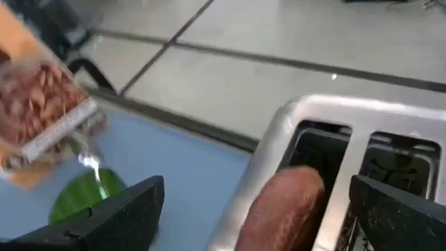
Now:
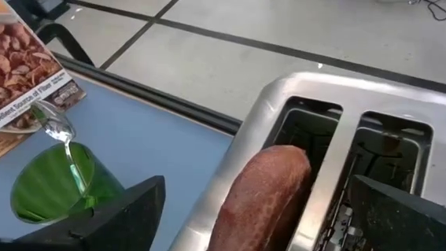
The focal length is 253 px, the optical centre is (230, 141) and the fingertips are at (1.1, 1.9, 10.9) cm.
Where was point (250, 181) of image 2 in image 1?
[267, 203]
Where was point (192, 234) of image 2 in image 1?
out of view
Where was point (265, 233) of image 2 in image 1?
out of view
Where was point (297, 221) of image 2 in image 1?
[314, 239]
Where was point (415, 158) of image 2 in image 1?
[428, 173]
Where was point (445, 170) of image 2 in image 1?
out of view
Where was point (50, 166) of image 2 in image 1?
[82, 190]
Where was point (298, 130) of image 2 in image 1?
[312, 148]
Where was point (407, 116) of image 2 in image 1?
[415, 135]
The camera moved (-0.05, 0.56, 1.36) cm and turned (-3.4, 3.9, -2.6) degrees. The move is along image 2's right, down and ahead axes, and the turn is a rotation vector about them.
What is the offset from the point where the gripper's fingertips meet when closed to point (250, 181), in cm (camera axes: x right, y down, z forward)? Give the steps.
Match in image 1: (267, 203)
Lens distortion: small
Corrected for the turn = (267, 203) rotated by (3.4, -3.9, 2.6) degrees = (247, 188)
Shift in y = 188 - 181 = 7 px, too small to triangulate
Estimated depth ≈ 11.7 cm
Right of the camera = (x - centre x) * depth / focal length = (250 - 230) * 11.7 / 253 = 0.9 cm
Down from the camera = (y - centre y) * depth / focal length = (181 - 141) * 11.7 / 253 = 1.8 cm
From the fingertips = (right, down, depth) - fingertips = (0.9, 1.8, 11.7) - (1.1, 1.9, 10.9) = (-0.2, -0.1, 0.8) cm
Between the fingers? maybe
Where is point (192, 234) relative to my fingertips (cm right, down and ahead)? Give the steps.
Match in image 1: out of view, so can't triangulate
Estimated depth ≈ 14.2 cm
Right of the camera = (x - centre x) * depth / focal length = (192 - 230) * 14.2 / 253 = -2.1 cm
Down from the camera = (y - centre y) * depth / focal length = (234 - 141) * 14.2 / 253 = 5.2 cm
From the fingertips = (right, down, depth) - fingertips = (-2.1, 5.2, 14.2) - (1.1, 1.9, 10.9) = (-3.2, 3.3, 3.3) cm
Between the fingers? no
